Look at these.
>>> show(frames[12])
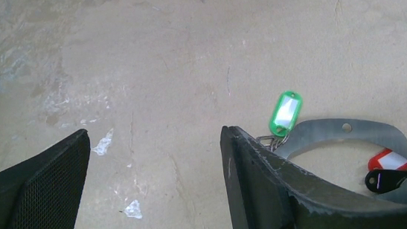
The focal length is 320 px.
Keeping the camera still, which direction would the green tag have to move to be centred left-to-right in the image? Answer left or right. Left
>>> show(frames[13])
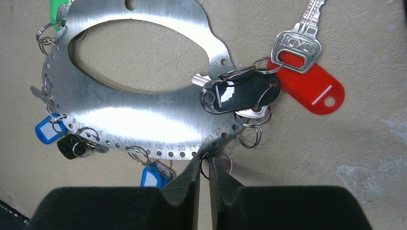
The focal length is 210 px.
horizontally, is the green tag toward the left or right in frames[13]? Left
